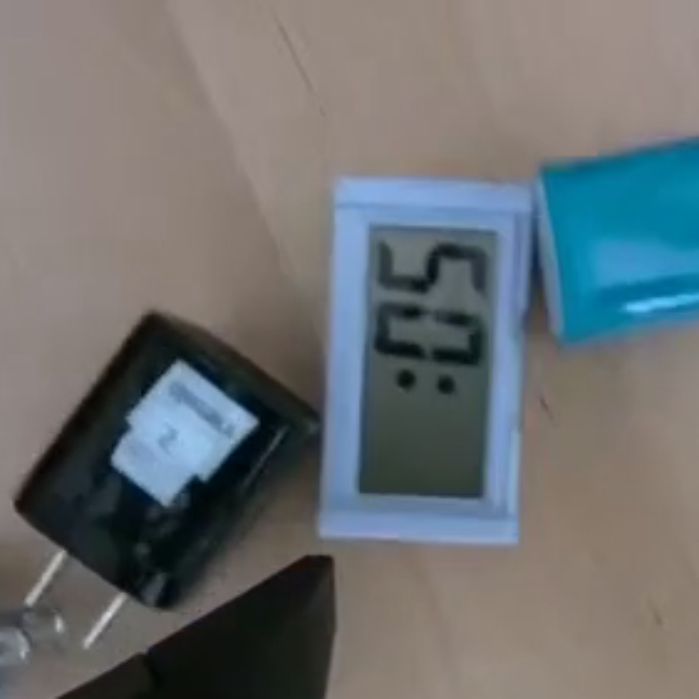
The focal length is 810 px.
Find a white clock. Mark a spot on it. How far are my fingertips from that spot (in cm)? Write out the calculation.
Where the fingertips would meet: at (520, 591), depth ≈ 11.0 cm
White clock: at (430, 234), depth ≈ 14.6 cm
Forward = object depth - fingertip depth = 14.6 - 11.0 = 3.6 cm
Right of the fingertips ≈ -1.3 cm
Down from the fingertips ≈ -5.9 cm
Distance = sqrt(forward^2 + right^2 + down^2) = sqrt(3.6^2 + (-1.3)^2 + (-5.9)^2) = 7.0 cm
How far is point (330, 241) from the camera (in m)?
0.161
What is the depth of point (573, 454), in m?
0.162
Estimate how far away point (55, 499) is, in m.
0.129
